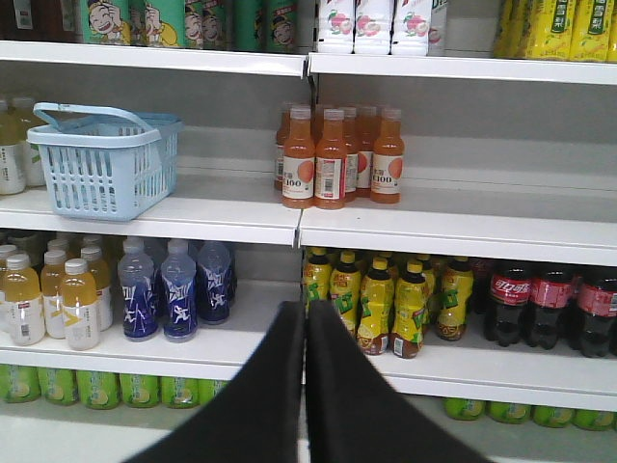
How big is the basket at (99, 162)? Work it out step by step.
Physical size: about 25.8 cm
Endpoints: (41, 158), (176, 169)
Apparent size = sqrt((176 - 41)^2 + (169 - 158)^2) = 135 px
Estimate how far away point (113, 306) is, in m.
1.111
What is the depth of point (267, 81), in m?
1.134
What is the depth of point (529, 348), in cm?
105.4
